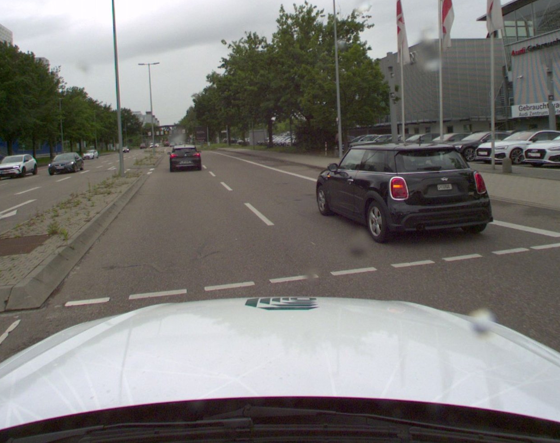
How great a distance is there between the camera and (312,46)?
99.6ft

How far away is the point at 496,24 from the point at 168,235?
12.7 meters

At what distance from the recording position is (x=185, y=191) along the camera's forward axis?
14.5 m

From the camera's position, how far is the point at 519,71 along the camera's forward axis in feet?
117

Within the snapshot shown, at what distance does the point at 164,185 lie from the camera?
1653 cm

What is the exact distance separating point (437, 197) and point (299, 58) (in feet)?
101

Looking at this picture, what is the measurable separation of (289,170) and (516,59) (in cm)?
2660

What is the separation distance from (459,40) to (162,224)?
4976cm

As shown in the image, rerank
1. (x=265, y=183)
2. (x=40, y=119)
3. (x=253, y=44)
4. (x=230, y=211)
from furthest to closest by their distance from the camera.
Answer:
(x=40, y=119) → (x=253, y=44) → (x=265, y=183) → (x=230, y=211)

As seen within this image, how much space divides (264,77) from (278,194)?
21649mm

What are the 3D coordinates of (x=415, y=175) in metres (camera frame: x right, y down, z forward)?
(1.76, -0.59, 5.69)

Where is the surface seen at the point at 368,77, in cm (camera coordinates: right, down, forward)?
(526, -843, 2500)

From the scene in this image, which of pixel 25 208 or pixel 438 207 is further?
pixel 25 208

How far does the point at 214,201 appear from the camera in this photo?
458 inches

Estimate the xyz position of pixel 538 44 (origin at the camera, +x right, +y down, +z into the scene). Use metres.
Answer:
(20.87, -13.96, 33.37)

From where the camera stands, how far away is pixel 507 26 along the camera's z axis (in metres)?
13.3

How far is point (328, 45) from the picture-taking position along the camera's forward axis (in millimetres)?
32221

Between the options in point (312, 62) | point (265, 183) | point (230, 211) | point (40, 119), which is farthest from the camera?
point (40, 119)

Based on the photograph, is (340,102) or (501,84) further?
(501,84)

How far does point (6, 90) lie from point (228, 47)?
28737 millimetres

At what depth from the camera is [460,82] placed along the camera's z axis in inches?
1911

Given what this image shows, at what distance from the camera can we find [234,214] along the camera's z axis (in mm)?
9443

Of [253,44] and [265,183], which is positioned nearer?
[265,183]
